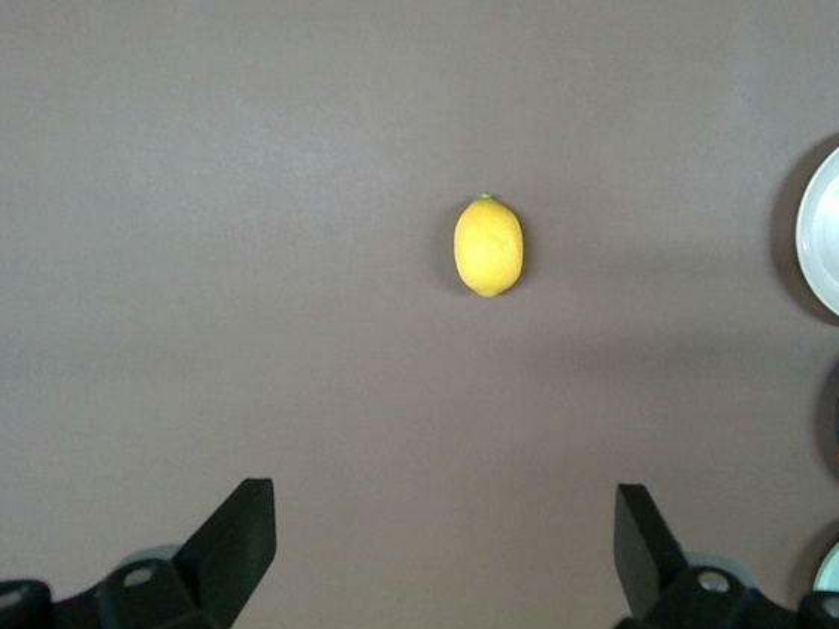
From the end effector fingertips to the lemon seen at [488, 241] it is 35.6 cm.
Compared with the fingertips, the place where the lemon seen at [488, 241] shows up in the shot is higher.
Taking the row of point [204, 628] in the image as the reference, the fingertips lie above it.
